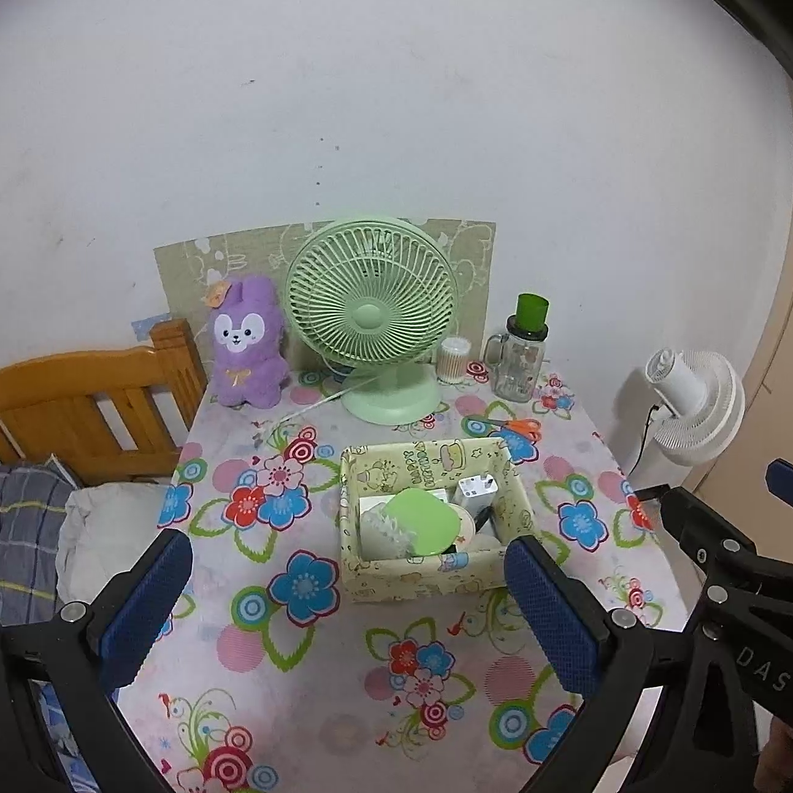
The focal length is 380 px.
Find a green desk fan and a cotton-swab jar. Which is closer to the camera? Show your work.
Green desk fan: at (372, 315), depth ≈ 43.0 cm
Cotton-swab jar: at (455, 361), depth ≈ 64.4 cm
Depths: 43.0 < 64.4
Closer to the camera: green desk fan
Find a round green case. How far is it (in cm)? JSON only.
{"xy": [421, 521], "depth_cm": 41.0}
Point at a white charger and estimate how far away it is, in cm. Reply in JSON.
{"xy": [476, 490], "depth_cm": 42.0}
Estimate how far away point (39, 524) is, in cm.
65.9
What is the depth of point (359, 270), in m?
0.39
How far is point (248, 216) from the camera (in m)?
0.53
